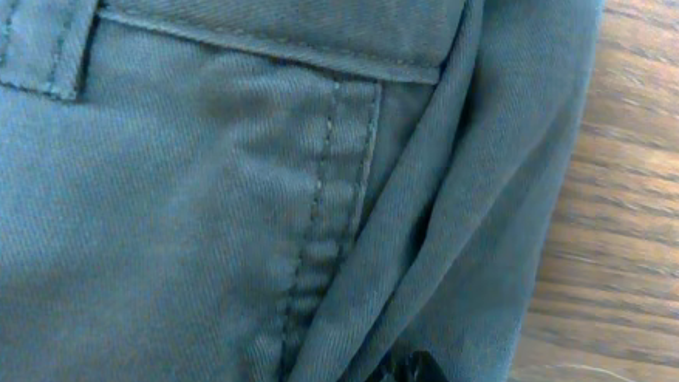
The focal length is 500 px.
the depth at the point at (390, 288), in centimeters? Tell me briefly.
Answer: The point at (390, 288) sits about 9.5 cm away.
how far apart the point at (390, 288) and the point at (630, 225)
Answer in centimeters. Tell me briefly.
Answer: I get 5.6 cm.
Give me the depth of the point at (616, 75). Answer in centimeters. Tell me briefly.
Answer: Close to 10.4 cm.
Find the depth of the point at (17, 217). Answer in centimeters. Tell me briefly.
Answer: Approximately 9.7 cm.
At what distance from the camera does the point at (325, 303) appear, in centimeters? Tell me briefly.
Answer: 9.6 cm, roughly.
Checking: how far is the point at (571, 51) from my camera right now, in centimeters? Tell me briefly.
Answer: Close to 9.6 cm.
